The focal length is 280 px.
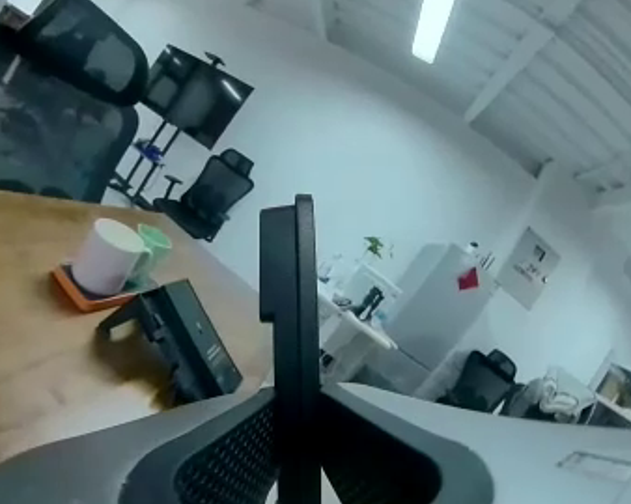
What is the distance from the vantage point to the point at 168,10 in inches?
99.60

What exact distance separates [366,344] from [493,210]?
5.304 feet

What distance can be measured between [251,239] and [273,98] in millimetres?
1371

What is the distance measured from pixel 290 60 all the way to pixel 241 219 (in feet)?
5.477

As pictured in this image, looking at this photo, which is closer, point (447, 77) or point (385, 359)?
point (385, 359)

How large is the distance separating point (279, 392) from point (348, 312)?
138.1 cm

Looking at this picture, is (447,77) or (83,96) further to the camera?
(447,77)

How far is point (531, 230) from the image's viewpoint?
86.03 inches

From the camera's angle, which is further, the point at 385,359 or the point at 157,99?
the point at 157,99

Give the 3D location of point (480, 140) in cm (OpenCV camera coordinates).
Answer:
(154.4, -99.8, 233.2)

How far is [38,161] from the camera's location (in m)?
0.409

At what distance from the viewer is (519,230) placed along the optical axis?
2220 millimetres

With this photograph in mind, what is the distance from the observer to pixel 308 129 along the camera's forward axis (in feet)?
7.874

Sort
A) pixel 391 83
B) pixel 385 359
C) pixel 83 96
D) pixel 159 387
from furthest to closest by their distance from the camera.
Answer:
1. pixel 391 83
2. pixel 385 359
3. pixel 83 96
4. pixel 159 387

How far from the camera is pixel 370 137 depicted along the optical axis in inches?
93.46

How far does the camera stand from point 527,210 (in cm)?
221.9

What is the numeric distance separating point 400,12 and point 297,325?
268.3 cm

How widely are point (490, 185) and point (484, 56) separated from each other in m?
1.087

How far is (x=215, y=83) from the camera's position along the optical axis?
85.69 inches

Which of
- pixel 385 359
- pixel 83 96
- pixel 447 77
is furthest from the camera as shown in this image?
pixel 447 77

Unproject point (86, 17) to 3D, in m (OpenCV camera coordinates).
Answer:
(-0.432, -0.451, 0.334)

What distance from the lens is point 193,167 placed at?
243.3 centimetres

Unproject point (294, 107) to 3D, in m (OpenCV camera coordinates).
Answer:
(-0.181, -1.343, 2.414)
